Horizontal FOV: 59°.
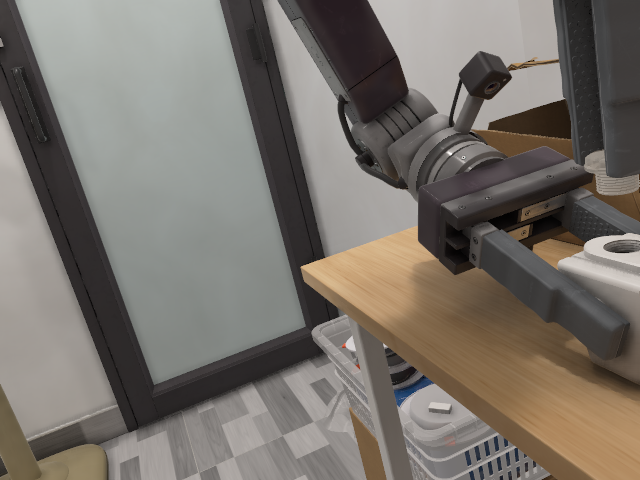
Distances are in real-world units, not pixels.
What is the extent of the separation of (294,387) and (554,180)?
1.538 meters

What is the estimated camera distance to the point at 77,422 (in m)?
1.716

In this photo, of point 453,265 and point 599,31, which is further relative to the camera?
point 453,265

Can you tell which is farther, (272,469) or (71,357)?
(71,357)

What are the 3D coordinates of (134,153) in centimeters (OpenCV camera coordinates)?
(-54.2, -25.3, 163.9)

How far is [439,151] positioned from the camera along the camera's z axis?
0.416 metres

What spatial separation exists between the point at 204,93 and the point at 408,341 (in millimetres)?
1442

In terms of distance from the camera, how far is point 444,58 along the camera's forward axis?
1046 mm

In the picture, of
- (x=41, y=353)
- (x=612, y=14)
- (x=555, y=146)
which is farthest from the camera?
(x=41, y=353)

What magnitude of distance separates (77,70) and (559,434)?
159.9 centimetres

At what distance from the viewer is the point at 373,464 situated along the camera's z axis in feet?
3.696

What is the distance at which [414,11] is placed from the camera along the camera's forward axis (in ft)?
3.538

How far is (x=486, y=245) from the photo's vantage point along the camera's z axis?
13.71 inches

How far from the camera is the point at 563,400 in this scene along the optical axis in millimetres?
293

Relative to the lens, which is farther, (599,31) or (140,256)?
(140,256)

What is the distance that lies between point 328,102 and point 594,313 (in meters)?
1.303

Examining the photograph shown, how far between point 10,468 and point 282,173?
3.644 ft

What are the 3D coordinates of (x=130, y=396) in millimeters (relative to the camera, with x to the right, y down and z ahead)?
(-591, 488, 1751)

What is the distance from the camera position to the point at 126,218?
1666 mm

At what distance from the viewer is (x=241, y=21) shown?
5.435ft

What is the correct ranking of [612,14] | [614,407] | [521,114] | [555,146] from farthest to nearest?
1. [521,114]
2. [555,146]
3. [614,407]
4. [612,14]

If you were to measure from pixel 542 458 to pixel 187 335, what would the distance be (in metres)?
1.629

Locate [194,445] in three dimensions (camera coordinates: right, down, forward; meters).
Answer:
(-0.364, 0.596, 1.628)
